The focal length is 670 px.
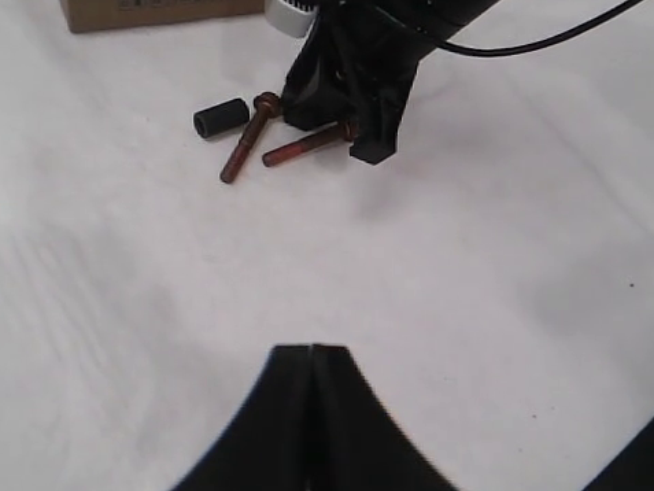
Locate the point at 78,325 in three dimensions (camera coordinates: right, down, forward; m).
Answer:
(-0.131, 0.042, 0.357)

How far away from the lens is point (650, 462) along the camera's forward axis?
0.41 meters

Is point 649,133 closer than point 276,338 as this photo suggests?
No

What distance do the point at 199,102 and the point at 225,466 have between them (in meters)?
0.39

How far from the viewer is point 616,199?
49.9 cm

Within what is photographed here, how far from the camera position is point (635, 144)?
1.741 ft

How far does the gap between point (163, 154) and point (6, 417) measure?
17.4 centimetres

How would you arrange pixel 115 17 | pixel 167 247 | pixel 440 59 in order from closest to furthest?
pixel 167 247
pixel 115 17
pixel 440 59

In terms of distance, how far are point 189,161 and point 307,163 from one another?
0.251ft

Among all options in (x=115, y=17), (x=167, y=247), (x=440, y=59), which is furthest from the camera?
(x=440, y=59)

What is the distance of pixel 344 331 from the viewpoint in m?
0.40

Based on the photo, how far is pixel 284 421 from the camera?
90mm

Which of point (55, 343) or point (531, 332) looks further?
point (531, 332)

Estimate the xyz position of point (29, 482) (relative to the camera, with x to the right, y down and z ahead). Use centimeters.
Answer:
(-13.9, 11.0, 32.0)

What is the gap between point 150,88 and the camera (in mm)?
437

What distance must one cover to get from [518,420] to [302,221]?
6.76 inches

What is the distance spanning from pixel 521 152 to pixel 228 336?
0.26 m

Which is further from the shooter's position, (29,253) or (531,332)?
(531,332)

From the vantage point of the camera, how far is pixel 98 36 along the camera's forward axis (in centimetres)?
44.4

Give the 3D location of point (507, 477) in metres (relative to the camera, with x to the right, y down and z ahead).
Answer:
(0.099, 0.127, 0.383)

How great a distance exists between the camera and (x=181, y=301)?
0.38 m

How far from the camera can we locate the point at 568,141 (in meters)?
0.51
